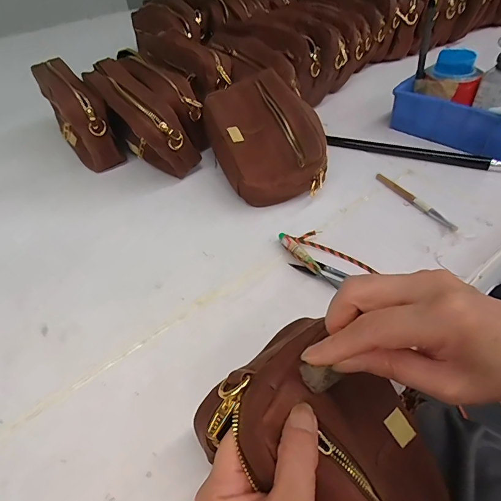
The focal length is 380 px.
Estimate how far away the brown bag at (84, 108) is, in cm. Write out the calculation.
Endpoints: (53, 58), (108, 170)
Real span ≈ 18.3 cm
Span in pixels = sqrt((108 - 53)^2 + (170 - 58)^2) = 125 px
Distance from the camera = focal length * real span / span in pixels = 380 * 18.3 / 125 = 55.6 cm
